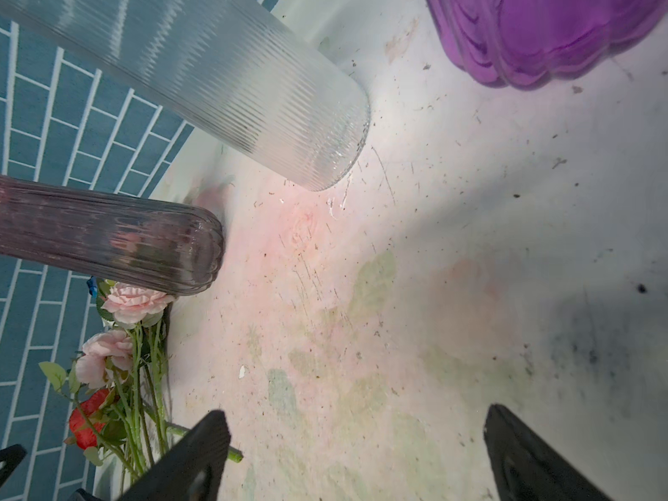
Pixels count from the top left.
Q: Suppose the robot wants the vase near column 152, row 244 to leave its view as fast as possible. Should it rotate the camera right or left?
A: Right
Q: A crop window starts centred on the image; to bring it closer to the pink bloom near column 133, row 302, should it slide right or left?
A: Left
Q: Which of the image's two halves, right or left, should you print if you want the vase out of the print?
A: Right
